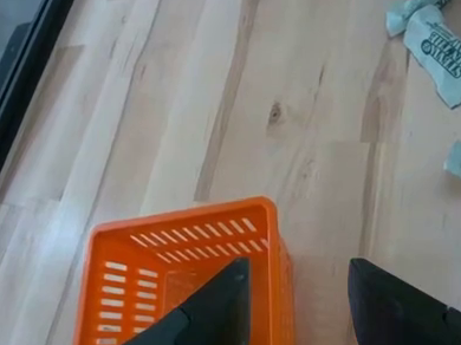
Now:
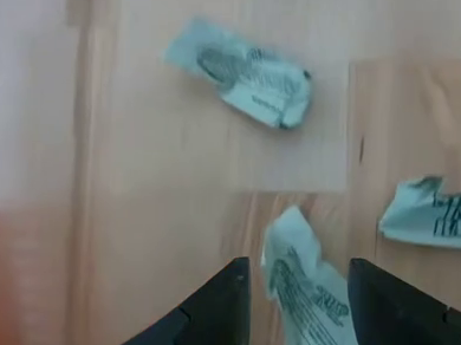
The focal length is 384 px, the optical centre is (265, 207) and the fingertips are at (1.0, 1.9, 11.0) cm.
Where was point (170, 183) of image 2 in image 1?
[432, 251]
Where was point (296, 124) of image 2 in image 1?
out of view
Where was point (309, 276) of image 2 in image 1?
out of view
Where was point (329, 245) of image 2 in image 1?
out of view
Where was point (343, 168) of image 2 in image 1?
out of view
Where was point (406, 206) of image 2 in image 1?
out of view
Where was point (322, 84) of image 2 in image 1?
out of view
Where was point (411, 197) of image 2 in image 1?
out of view
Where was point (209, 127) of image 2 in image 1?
out of view
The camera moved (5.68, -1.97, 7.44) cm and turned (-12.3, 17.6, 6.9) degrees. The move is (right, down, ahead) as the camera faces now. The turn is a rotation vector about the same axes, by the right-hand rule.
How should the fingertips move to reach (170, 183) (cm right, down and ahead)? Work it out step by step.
Same point in image 1: (432, 251)
Lens distortion: small
Corrected for the turn = (432, 251) rotated by (12.3, -17.6, -6.9) degrees = (304, 156)
Parallax in x = 304 - 170 = 134 px
Pixels from centre = 304 - 265 = 39 px
Depth = (focal length · move right - pixels from centre · move ahead) / parallax = (384 · 5.68 - 39 · 7.44) / 134 = (2181.12 - 290.16) / 134 = 1890.96 / 134 = 14.1 cm
Right of the camera = (x - centre x) · depth / focal length = (170 - 265) · 14.1 / 384 = -3.5 cm
Down from the camera = (y - centre y) · depth / focal length = (183 - 207) · 14.1 / 384 = -0.9 cm
From the fingertips = (right, down, depth) - fingertips = (-3.5, -0.9, 14.1) - (1.0, 1.9, 11.0) = (-4.5, -2.8, 3.1) cm
Between the fingers? no
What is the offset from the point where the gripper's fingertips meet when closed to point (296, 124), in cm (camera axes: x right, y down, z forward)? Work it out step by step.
Same point in image 1: out of view, so can't triangulate
Depth ≈ 12.7 cm
Right of the camera = (x - centre x) · depth / focal length = (296 - 265) · 12.7 / 384 = 1.0 cm
Down from the camera = (y - centre y) · depth / focal length = (124 - 207) · 12.7 / 384 = -2.7 cm
From the fingertips = (right, down, depth) - fingertips = (1.0, -2.7, 12.7) - (1.0, 1.9, 11.0) = (0.0, -4.6, 1.7) cm
Between the fingers? no
